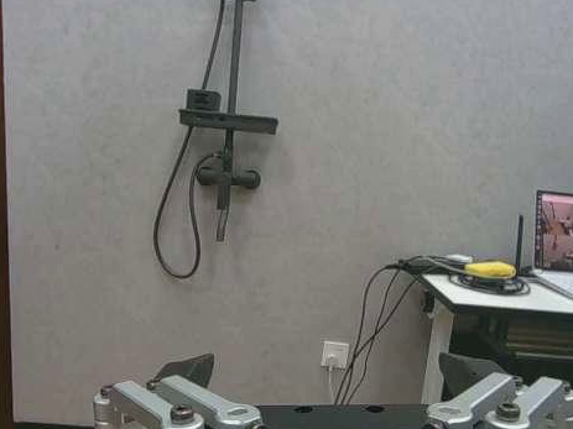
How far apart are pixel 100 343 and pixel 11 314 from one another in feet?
1.002

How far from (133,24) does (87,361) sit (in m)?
1.087

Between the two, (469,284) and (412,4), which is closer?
(469,284)

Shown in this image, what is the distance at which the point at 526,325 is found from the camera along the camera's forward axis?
3.719ft

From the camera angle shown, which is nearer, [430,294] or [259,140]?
[430,294]

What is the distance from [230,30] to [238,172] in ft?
1.383

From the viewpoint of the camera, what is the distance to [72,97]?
1.535 m

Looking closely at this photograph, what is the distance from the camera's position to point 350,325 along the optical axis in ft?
5.240

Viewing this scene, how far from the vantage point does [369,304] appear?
1.580 m

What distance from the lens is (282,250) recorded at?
1573 millimetres

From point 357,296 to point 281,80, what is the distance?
72.1 centimetres

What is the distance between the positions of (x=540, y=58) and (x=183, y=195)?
1.184 metres

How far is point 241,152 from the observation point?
1543 millimetres

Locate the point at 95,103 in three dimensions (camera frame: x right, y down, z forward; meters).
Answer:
(-0.581, -0.338, 1.535)

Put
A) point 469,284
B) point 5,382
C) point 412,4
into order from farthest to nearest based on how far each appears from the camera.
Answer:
1. point 412,4
2. point 469,284
3. point 5,382

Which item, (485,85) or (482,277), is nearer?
(482,277)

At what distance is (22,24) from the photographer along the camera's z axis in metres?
1.519

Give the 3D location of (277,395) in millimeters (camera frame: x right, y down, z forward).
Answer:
(-29, 617, 1625)

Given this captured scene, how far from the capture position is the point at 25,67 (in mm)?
1531

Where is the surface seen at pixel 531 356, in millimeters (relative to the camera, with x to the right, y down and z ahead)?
(573, 332, 1094)

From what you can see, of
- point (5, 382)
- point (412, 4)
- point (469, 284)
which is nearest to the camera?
point (5, 382)

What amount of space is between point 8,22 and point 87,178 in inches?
19.91

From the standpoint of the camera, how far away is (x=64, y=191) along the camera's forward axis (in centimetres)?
156.4
